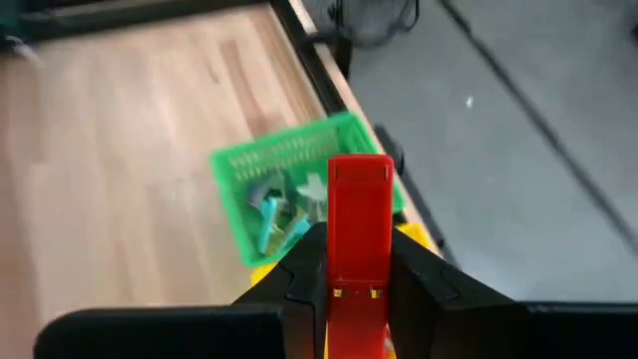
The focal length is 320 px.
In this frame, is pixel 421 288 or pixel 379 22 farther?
pixel 379 22

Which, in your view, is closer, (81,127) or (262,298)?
(262,298)

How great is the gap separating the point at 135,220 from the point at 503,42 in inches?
82.42

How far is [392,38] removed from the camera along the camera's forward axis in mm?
1732

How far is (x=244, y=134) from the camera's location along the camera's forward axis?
1.257 feet

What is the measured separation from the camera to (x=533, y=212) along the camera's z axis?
136.5cm

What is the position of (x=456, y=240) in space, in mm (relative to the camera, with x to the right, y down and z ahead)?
(513, 239, 1269)

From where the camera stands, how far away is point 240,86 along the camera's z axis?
41.4 centimetres

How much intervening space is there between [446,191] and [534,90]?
85.7cm

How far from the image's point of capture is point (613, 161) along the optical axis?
5.057ft

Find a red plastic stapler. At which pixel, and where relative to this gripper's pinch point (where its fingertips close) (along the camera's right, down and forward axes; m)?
(359, 229), offset (-0.002, -0.006, -0.029)

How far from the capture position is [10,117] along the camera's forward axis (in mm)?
357

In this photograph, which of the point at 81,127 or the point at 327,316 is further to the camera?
the point at 81,127

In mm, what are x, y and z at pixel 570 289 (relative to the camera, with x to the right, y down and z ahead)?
(943, 422, 1232)

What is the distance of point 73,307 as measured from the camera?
0.284 metres

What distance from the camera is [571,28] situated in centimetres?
195.3

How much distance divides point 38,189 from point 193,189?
0.501ft

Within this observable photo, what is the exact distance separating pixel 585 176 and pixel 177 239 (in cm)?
178.5
